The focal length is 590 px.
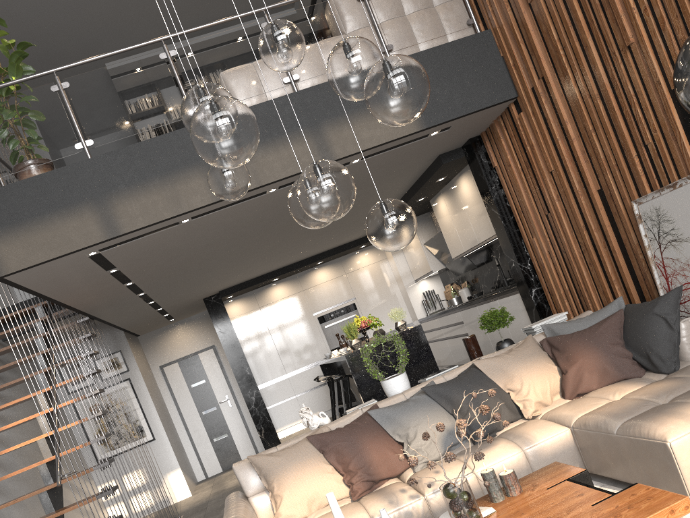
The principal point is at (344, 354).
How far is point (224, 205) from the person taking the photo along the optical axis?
15.2ft

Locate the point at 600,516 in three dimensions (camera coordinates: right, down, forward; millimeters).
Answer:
(947, 601, 2191)

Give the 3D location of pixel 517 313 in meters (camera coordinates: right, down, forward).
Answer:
(1.81, -0.43, 6.16)

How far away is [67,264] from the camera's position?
14.8 ft

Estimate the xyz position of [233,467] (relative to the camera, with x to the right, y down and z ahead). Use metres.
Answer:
(-0.76, 0.76, 4.01)

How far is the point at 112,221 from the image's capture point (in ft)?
14.2

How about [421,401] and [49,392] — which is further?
[49,392]

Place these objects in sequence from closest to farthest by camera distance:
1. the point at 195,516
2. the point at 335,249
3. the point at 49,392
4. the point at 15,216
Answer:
the point at 15,216, the point at 49,392, the point at 195,516, the point at 335,249

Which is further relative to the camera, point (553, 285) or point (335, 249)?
point (335, 249)

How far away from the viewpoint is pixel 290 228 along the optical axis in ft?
21.1

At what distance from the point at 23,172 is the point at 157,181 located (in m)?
1.09

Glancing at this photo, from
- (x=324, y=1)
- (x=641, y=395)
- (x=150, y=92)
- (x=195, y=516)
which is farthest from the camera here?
(x=195, y=516)

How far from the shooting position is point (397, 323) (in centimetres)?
643

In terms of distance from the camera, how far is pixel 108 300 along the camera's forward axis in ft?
20.7

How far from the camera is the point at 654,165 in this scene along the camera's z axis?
12.7ft

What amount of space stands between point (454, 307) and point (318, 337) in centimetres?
249

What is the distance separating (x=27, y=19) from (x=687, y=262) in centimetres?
713

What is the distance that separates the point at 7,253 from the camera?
4196 millimetres

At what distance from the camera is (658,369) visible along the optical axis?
3652 mm

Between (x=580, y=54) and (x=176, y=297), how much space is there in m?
5.45

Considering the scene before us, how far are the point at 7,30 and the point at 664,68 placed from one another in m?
6.79

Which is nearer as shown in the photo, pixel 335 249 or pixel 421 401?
pixel 421 401

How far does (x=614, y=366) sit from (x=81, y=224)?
151 inches
